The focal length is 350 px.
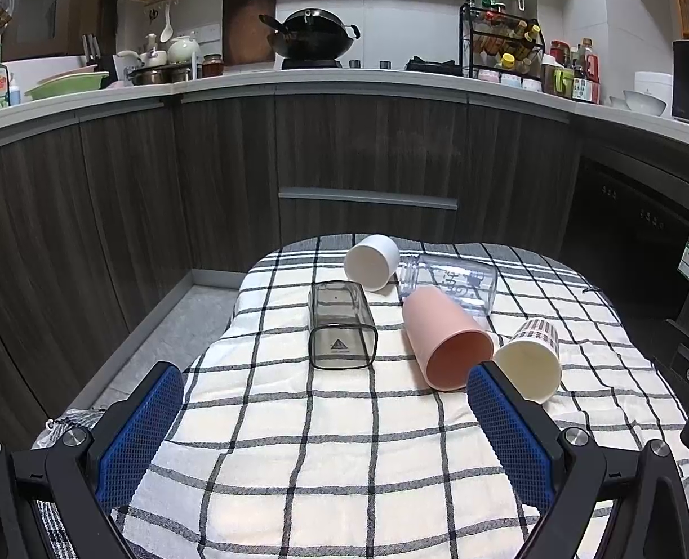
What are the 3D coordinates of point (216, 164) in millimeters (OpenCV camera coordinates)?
(-439, -398, 1090)

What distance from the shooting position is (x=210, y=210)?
118.1cm

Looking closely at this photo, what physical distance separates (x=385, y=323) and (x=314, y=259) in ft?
0.63

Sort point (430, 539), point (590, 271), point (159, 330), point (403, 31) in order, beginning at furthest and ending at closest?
1. point (403, 31)
2. point (159, 330)
3. point (590, 271)
4. point (430, 539)

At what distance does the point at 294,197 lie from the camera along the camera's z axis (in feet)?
3.68

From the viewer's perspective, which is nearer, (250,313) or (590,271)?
(250,313)

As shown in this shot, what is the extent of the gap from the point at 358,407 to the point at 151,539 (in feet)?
0.70

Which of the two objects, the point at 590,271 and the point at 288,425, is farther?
the point at 590,271

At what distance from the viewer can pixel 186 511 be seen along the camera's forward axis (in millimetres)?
192

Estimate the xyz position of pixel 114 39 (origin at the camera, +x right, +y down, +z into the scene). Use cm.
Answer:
(-118.0, -124.5, 116.3)

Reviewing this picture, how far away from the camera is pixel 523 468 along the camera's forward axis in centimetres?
7.0

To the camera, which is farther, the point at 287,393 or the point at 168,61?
the point at 168,61

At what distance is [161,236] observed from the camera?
1072 millimetres

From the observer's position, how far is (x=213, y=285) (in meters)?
1.35

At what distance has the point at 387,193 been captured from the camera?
42.61 inches

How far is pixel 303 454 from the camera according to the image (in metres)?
0.26

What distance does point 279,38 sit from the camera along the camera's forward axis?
100.8 centimetres

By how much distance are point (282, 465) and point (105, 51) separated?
1946 mm

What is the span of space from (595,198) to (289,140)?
3.186ft

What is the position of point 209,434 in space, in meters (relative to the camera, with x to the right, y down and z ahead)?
(-0.115, 0.137, 0.265)

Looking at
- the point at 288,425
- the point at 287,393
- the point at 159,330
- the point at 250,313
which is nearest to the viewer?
the point at 288,425

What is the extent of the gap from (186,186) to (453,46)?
4.267 feet

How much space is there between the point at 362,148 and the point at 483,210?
0.44 meters
